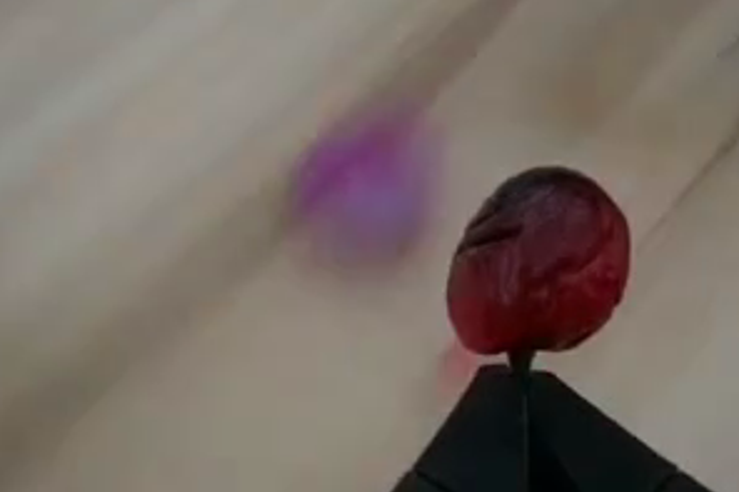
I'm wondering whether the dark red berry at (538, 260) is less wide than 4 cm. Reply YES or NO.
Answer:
YES
